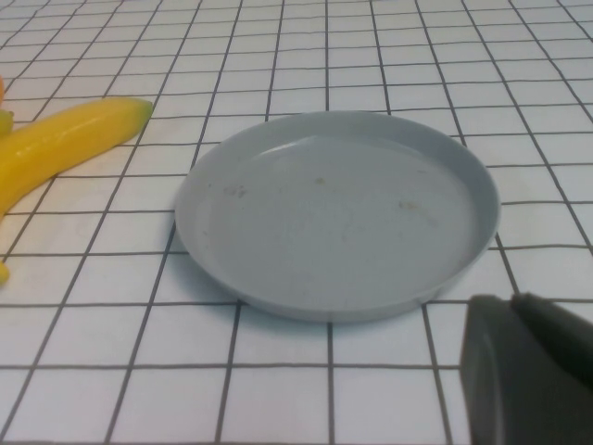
[request] Which of the two, the spot at pixel x=205, y=400 or the spot at pixel x=122, y=249, is further from the camera?
[reply] The spot at pixel x=122, y=249.
[request] Which of the two, the spot at pixel x=494, y=247 or the spot at pixel x=299, y=75, is further from the camera?
[reply] The spot at pixel x=299, y=75.
[request] Which of the two, the spot at pixel x=258, y=293 or the spot at pixel x=202, y=186, is further from the camera?
[reply] The spot at pixel x=202, y=186.
[request] I want to know how far the spot at pixel x=205, y=400 is from the spot at pixel x=202, y=186.
[reply] Approx. 15.0 centimeters.
[request] What depth does the camera see the spot at pixel x=232, y=153 at?
[reply] Approx. 38.5 centimeters.
[request] Say how far the spot at pixel x=258, y=293 is from the spot at pixel x=299, y=75.
[reply] Approx. 25.8 centimeters.
